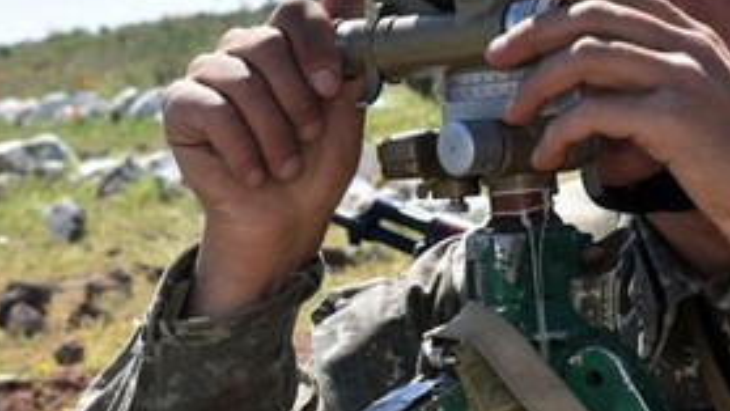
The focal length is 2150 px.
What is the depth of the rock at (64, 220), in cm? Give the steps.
Endpoints: (66, 198), (66, 242)
True size: about 31.4 cm
Size in the image = 242 - 198 = 44 px
Depth = focal length * true size / size in the image = 2150 * 31.4 / 44 = 1534.3 cm
